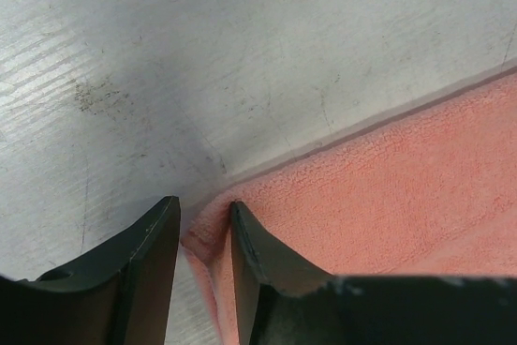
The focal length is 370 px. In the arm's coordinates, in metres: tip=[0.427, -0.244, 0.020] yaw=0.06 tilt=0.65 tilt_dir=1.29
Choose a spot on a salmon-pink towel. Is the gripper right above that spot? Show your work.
Salmon-pink towel: at (416, 196)
Going straight down, the gripper lands at: (199, 201)
Gap right in the image ≈ 0.108 m
Gap up in the image ≈ -0.005 m
Image right, in the arm's axes = (cos(yaw), sin(yaw)) = (cos(0.06), sin(0.06)) = (0.998, 0.060)
Image up, in the arm's axes = (-sin(yaw), cos(yaw)) = (-0.060, 0.998)
Move = gap right × image right + gap up × image up = 0.108 × (0.998, 0.060) + (-0.005) × (-0.060, 0.998) = (0.108, 0.001) m
Goal = tip + move = (0.427, -0.244) + (0.108, 0.001) = (0.535, -0.243) m
Distance to move = √(0.108² + 0.001²) = 0.108 m
Lined up (within 0.02 m)? 0.108 ≥ 0.02, so no
